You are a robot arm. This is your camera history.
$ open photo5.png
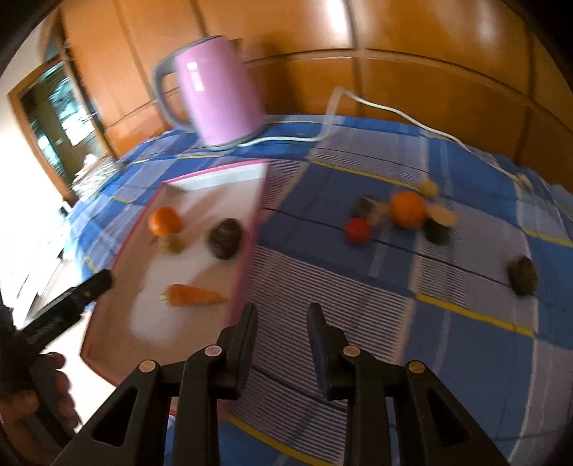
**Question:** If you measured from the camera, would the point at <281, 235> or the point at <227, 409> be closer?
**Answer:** the point at <227, 409>

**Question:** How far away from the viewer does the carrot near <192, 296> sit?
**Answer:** 18.5cm

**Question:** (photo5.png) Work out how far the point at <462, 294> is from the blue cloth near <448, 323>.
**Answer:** 3.6cm

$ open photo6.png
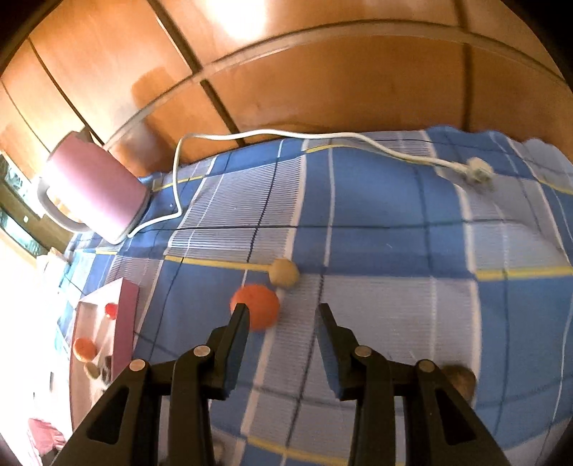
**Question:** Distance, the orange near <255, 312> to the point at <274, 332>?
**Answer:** 3.0cm

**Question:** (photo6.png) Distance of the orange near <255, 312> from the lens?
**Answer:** 16.0cm

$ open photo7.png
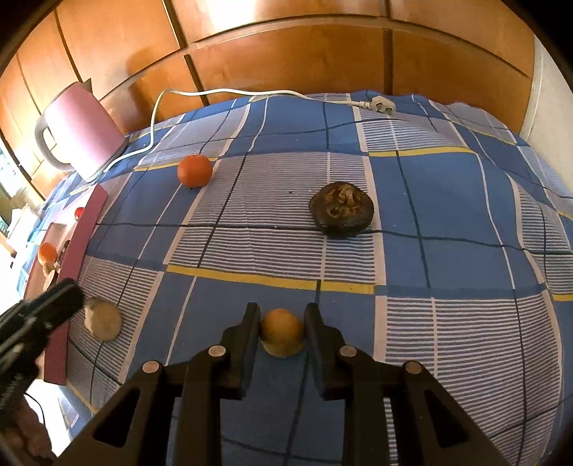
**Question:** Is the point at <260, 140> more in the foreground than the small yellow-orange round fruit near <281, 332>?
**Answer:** no

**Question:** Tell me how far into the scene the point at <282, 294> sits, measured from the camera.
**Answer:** 14.3cm

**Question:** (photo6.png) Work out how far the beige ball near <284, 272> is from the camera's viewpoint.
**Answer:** 18.2cm

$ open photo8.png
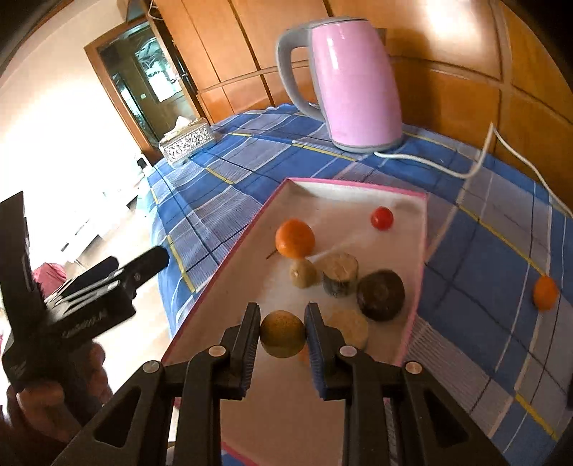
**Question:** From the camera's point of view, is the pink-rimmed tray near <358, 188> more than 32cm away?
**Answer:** no

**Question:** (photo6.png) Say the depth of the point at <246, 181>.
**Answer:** 29.1cm

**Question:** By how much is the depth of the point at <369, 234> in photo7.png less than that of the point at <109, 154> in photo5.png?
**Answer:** 36.1cm

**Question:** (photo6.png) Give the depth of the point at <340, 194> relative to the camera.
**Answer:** 22.0cm

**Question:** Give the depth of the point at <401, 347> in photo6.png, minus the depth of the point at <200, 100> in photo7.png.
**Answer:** -25.5cm

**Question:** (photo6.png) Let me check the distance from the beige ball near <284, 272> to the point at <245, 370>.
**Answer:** 9.0cm

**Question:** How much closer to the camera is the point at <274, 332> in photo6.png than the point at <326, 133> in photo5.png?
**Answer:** 18.4cm

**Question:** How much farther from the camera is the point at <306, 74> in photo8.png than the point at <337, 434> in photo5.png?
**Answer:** 39.5cm

